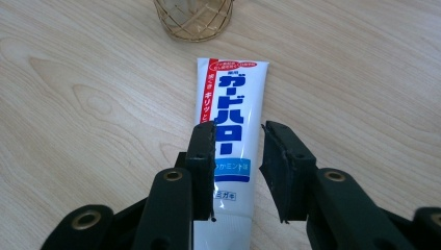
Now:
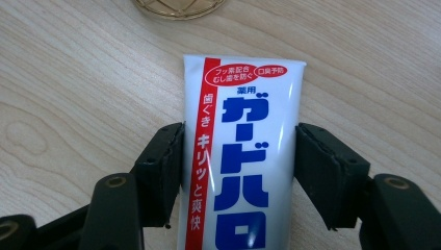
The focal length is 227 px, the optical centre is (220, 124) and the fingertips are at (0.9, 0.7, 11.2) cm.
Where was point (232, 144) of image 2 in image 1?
[224, 96]
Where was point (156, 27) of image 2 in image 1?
[180, 46]
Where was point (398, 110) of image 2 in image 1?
[329, 91]
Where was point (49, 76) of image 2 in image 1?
[115, 72]
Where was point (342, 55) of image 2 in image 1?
[293, 61]
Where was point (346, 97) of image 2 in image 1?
[296, 83]
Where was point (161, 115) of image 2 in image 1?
[182, 92]
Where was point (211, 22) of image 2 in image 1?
[213, 43]
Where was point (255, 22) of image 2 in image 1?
[240, 43]
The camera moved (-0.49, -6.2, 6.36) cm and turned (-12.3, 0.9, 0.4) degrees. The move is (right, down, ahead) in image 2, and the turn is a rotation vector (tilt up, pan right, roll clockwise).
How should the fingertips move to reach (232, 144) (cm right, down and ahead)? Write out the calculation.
Same point in image 1: (224, 96)
Lens distortion: small
Without the rotation = (224, 96) rotated by (12.3, -0.9, -0.4) degrees = (220, 44)
Shift in y = 44 − 144 = -100 px
Pixels from centre = 44 − 124 = -80 px
Depth = (focal length × move down − pixels from centre × move ahead) / shift = (227 × (-6.2) − (-80) × 6.36) / (-100) = (-1407.4 − (-508.8)) / (-100) = -898.6 / (-100) = 9.0 cm
Right of the camera = (x − centre x) × depth / focal length = (232 − 220) × 9.0 / 227 = 0.5 cm
Down from the camera = (y − centre y) × depth / focal length = (144 − 124) × 9.0 / 227 = 0.8 cm
From the fingertips = (right, down, depth) − fingertips = (0.5, 0.8, 9.0) − (0.9, 0.7, 11.2) = (-0.4, 0.1, -2.2) cm
If I closed now, would that point be between the fingertips? yes
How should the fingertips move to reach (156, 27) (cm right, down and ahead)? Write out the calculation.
Same point in image 1: (180, 46)
Lens distortion: small
Without the rotation = (180, 46) rotated by (12.3, -0.9, -0.4) degrees = (171, -14)
Shift in y = -14 − 27 = -41 px
Pixels from centre = -14 − 124 = -138 px
Depth = (focal length × move down − pixels from centre × move ahead) / shift = (227 × (-6.2) − (-138) × 6.36) / (-41) = (-1407.4 − (-877.68)) / (-41) = -529.72 / (-41) = 12.9 cm
Right of the camera = (x − centre x) × depth / focal length = (156 − 220) × 12.9 / 227 = -3.6 cm
Down from the camera = (y − centre y) × depth / focal length = (27 − 124) × 12.9 / 227 = -5.5 cm
From the fingertips = (right, down, depth) − fingertips = (-3.6, -5.5, 12.9) − (0.9, 0.7, 11.2) = (-4.5, -6.2, 1.7) cm
If I closed now, would that point be between the fingertips? no
